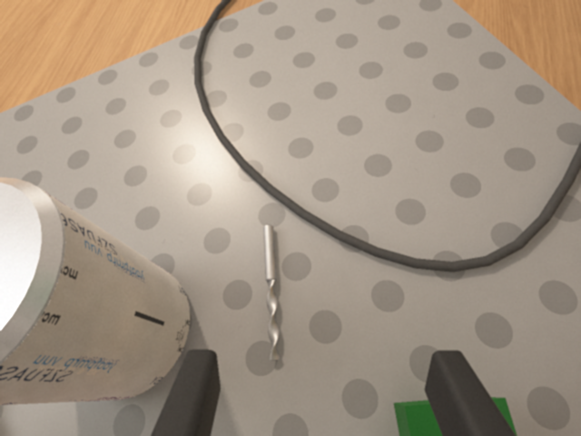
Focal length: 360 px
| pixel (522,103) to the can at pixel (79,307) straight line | 11 inches. |
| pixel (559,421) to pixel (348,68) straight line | 10 inches. |
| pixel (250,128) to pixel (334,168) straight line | 3 inches. |
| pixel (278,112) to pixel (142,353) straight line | 7 inches. |
